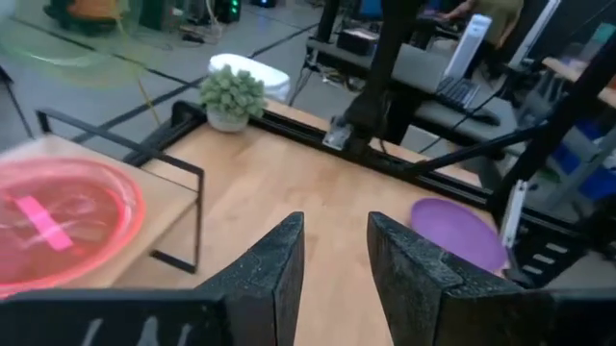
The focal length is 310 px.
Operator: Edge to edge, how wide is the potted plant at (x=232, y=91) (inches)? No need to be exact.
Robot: About 5 inches.
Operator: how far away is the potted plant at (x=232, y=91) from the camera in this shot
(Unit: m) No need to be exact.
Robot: The depth is 0.66 meters.
